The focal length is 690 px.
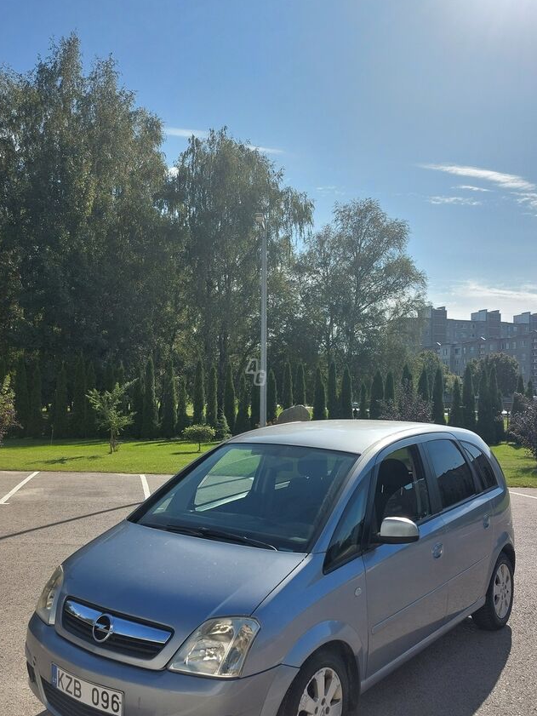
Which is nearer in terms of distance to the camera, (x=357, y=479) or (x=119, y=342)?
(x=357, y=479)

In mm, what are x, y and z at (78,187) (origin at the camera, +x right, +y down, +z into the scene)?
(-9083, -8135, 32952)

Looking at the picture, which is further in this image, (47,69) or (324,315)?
(324,315)

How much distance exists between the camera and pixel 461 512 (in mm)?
4953

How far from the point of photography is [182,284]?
39418mm

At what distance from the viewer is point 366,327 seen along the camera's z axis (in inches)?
1775

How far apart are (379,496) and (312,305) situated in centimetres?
4174

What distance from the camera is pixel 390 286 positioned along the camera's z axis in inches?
1769

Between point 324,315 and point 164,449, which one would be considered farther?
point 324,315

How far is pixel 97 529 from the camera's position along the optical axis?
30.5 feet

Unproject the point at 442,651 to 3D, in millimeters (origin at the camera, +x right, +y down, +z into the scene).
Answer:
(1310, 2207, 5156)

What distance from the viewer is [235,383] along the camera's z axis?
145 ft

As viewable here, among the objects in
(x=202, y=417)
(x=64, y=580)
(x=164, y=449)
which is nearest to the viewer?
(x=64, y=580)

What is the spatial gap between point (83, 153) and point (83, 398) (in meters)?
12.4

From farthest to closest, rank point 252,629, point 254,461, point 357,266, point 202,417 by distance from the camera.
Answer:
point 357,266, point 202,417, point 254,461, point 252,629

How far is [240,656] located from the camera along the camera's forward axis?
308 centimetres

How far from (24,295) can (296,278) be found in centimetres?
2008

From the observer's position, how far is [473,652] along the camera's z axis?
514cm

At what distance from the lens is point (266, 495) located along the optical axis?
4.39 m

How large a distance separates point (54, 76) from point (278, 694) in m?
37.3

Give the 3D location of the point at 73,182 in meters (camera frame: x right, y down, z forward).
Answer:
(-9.31, -8.36, 32.89)

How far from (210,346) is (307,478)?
35772 mm

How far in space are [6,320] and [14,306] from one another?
0.84 meters
